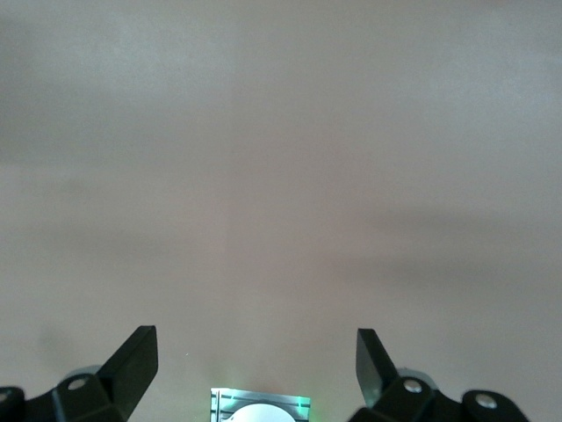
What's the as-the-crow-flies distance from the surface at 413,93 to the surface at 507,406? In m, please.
0.494
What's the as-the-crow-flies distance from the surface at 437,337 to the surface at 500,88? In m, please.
0.432
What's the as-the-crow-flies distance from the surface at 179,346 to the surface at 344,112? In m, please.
0.522
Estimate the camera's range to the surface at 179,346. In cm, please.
65.2
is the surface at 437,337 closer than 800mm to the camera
yes
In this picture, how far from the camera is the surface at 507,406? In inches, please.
3.7
